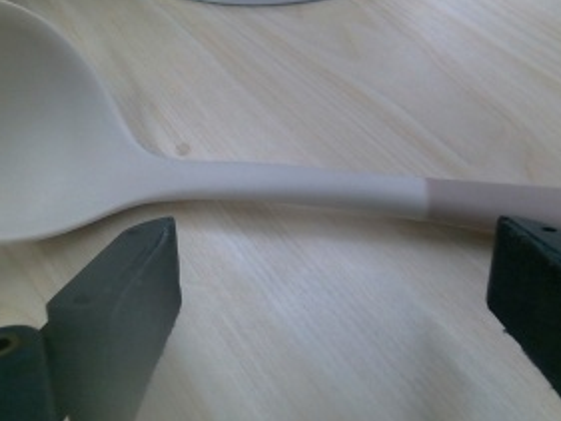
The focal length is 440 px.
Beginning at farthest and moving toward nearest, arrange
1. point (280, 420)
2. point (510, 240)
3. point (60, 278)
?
point (60, 278), point (280, 420), point (510, 240)

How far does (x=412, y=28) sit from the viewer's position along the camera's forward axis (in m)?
0.20

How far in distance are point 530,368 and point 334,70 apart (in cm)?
13.7

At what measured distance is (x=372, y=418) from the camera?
11.6cm

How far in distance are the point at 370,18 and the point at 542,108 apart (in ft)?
0.29

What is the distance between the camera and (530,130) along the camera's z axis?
0.541ft

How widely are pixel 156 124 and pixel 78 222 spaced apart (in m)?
0.05

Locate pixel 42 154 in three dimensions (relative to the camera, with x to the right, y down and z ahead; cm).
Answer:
(-8.8, -2.1, 16.4)

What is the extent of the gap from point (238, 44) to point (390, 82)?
0.07 m

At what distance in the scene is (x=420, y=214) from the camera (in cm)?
14.1

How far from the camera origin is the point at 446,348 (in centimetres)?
12.4

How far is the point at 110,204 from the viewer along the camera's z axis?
15.6cm

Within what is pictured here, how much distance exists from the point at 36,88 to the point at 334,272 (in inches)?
5.00

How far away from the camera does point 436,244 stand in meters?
0.14

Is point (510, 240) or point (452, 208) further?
point (452, 208)

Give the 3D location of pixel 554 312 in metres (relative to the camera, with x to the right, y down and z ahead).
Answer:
(0.049, 0.018, 0.075)

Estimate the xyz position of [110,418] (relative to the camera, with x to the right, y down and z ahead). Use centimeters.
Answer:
(-2.7, 3.3, 6.9)

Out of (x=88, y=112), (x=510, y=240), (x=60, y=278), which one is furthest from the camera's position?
(x=88, y=112)

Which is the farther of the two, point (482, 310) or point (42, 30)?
point (42, 30)

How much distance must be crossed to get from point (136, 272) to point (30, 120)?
11.8 cm

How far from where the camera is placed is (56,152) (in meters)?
0.17

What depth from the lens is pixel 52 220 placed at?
155 mm

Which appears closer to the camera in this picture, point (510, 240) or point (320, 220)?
point (510, 240)
